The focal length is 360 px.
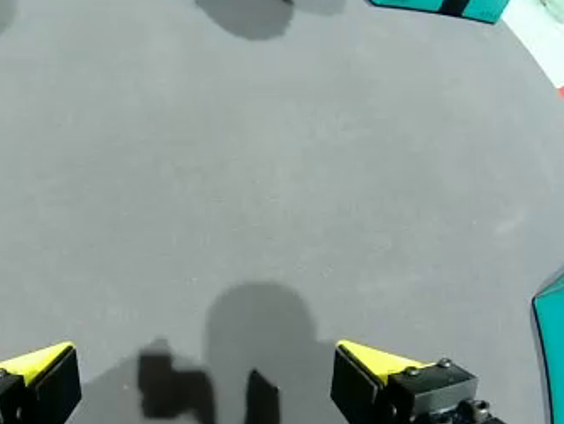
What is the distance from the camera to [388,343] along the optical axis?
24.2cm

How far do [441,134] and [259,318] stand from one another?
0.839ft

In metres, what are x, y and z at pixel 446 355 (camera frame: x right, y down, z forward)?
(0.135, 0.109, 0.247)

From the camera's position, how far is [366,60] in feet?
1.187

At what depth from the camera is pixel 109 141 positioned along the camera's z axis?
0.857 feet

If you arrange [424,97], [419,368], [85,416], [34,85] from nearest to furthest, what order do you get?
1. [419,368]
2. [85,416]
3. [34,85]
4. [424,97]

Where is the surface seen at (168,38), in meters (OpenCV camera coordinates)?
(-0.108, -0.178, 0.322)

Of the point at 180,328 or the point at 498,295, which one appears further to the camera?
the point at 498,295

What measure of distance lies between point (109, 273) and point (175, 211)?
0.214 ft

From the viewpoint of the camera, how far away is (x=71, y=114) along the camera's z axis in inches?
10.43

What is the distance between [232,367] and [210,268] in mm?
68

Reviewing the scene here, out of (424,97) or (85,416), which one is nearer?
(85,416)

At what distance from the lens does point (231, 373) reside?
212mm

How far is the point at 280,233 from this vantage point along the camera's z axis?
25.9cm

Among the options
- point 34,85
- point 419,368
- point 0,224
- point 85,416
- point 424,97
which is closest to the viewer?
point 419,368

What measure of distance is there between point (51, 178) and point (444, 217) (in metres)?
0.330

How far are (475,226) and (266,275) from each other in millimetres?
203

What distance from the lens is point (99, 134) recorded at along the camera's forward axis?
26.2 cm

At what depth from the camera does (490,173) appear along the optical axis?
335mm

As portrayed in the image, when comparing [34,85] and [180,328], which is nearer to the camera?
[180,328]

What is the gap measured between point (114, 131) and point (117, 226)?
0.281 feet

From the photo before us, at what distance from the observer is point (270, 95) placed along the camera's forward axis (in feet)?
1.020

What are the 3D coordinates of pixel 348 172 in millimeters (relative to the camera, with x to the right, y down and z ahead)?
(55, -33, 293)
